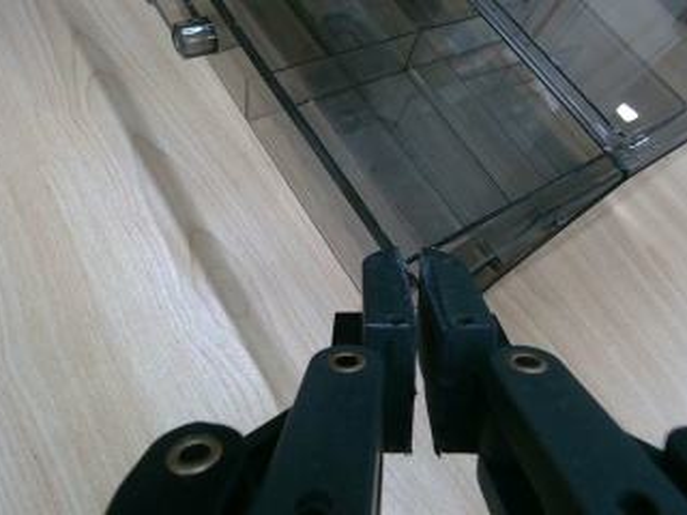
Which one's further back, the point at [591, 265] or the point at [127, 234]?
point at [591, 265]
Checking: how far is the point at [591, 265] from the point at [127, 234], in m?
0.231
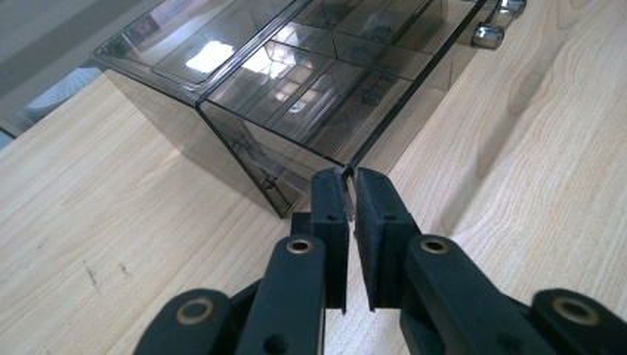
Which one's further back, the point at [8, 104] or the point at [602, 111]?
point at [8, 104]
Checking: how far is the point at [240, 210] from the point at [602, 111], in m?
0.242
